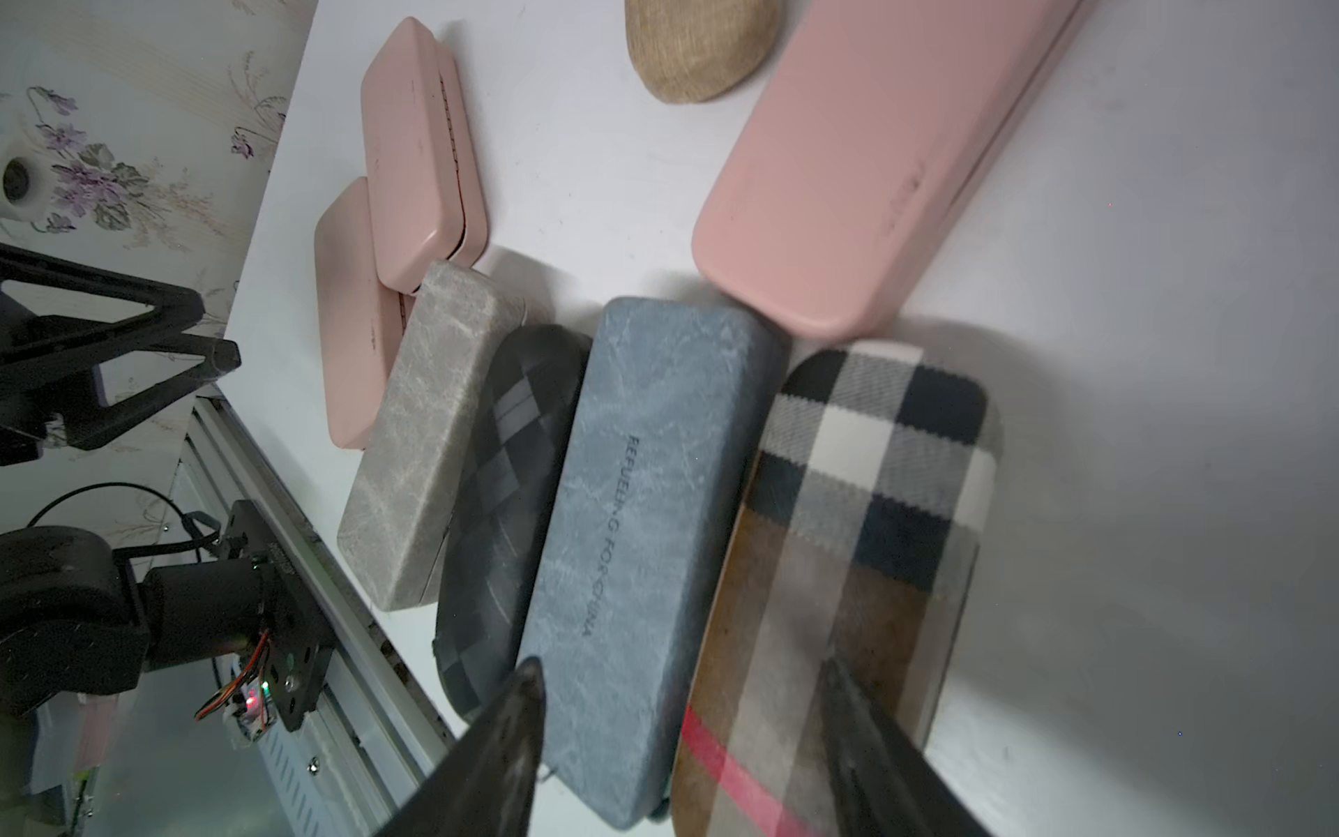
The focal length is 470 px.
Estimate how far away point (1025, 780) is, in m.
0.124
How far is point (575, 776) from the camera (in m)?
0.156
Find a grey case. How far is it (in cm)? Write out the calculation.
Location: (685, 367)
Endpoints: (567, 784), (703, 307)
Apparent size = √((703 - 567)² + (784 - 307)²) = 496 px
True size ≈ 15.4 cm
Depth = focal length · true size / apparent size = 470 · 15.4 / 496 = 14.6 cm
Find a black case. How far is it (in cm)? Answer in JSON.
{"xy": [532, 385], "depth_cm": 18.9}
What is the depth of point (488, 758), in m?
0.069
